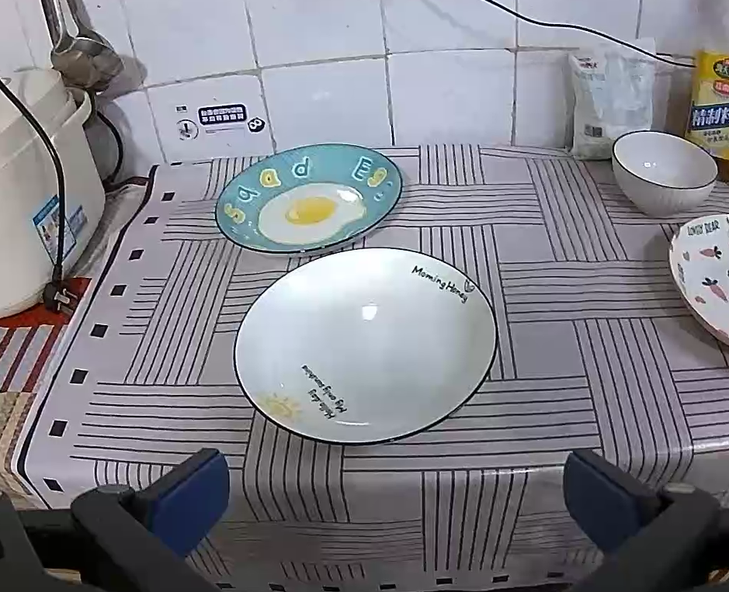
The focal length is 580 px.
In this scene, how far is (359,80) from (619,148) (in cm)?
28.5

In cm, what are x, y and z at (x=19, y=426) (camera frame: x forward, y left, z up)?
(42.7, 29.4, -10.6)

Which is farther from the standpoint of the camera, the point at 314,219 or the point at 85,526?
the point at 314,219

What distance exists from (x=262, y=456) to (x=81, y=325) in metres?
0.24

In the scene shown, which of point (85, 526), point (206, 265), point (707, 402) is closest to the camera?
point (85, 526)

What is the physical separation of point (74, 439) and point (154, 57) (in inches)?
16.83

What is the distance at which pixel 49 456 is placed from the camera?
1.294 ft

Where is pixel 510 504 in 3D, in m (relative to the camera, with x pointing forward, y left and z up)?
(0.365, -0.096, -0.137)

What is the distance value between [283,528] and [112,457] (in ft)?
0.44

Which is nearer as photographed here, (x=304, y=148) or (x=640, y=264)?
(x=640, y=264)

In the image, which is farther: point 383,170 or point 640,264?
point 383,170

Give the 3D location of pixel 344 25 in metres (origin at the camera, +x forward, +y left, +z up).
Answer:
(0.567, 0.023, 0.282)

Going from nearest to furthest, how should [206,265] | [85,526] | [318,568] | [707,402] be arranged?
[85,526]
[707,402]
[318,568]
[206,265]

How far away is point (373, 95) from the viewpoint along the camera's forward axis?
61.8 centimetres

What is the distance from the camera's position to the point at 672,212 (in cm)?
51.1

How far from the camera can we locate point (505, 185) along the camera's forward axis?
577mm

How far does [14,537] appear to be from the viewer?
72mm

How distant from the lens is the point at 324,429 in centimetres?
38.1

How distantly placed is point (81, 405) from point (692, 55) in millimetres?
687

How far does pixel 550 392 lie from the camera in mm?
386

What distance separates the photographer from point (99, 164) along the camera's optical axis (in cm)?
68.2

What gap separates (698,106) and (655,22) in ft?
0.33

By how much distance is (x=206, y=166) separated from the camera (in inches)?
26.85
